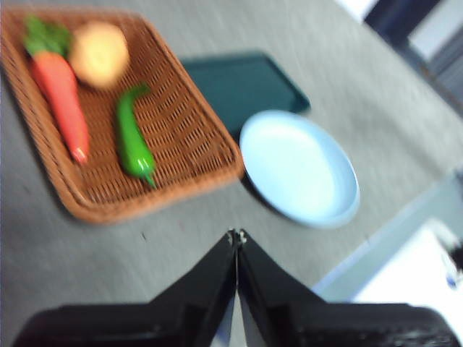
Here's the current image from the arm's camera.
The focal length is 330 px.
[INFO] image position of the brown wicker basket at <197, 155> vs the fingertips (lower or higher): higher
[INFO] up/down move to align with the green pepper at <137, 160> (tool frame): 3.8 centimetres down
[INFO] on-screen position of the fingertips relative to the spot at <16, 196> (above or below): below
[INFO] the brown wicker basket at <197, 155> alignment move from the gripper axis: 5.1 centimetres left; 5.0 centimetres down
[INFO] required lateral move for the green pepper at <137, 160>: left
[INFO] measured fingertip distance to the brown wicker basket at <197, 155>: 29.5 centimetres
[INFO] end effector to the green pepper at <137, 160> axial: 22.5 centimetres
